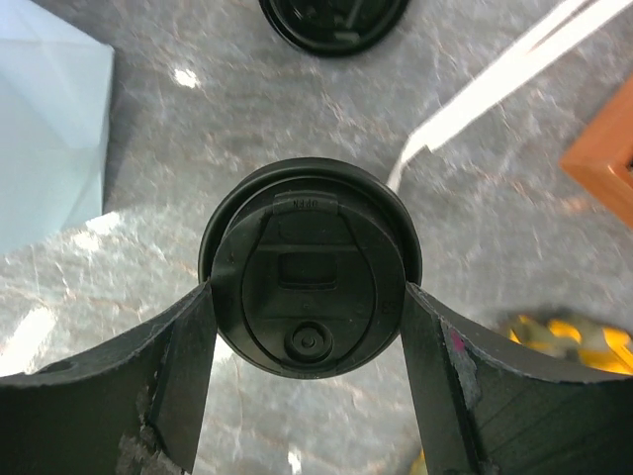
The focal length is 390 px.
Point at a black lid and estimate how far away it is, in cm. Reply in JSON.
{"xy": [311, 254], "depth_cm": 13.4}
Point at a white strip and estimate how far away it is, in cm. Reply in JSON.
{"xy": [526, 58], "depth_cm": 24.7}
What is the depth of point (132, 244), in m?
0.27
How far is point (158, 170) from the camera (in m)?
0.26
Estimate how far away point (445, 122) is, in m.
0.26
